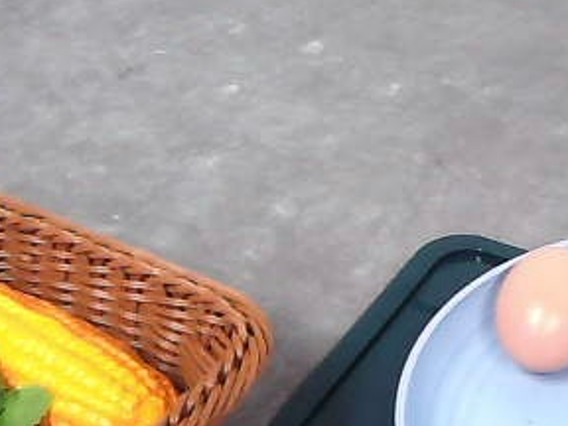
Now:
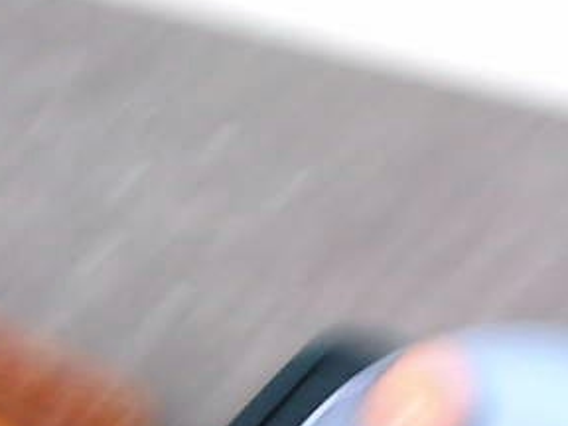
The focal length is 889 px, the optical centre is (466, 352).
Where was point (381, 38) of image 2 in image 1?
out of view
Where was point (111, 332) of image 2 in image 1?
[222, 245]
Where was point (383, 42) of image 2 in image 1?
out of view
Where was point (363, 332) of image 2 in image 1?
[479, 236]
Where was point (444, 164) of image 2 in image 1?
[556, 52]
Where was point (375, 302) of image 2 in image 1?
[489, 204]
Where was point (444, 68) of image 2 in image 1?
out of view
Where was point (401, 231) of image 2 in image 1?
[513, 127]
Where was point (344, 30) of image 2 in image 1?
out of view
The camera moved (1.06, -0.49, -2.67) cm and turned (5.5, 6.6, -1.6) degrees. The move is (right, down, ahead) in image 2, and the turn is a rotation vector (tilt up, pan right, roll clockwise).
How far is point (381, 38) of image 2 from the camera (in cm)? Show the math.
Match in image 1: out of view, so can't triangulate
Estimated depth ≈ 76.1 cm
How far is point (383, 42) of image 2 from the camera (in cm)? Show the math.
Match in image 1: out of view, so can't triangulate
Estimated depth ≈ 75.9 cm
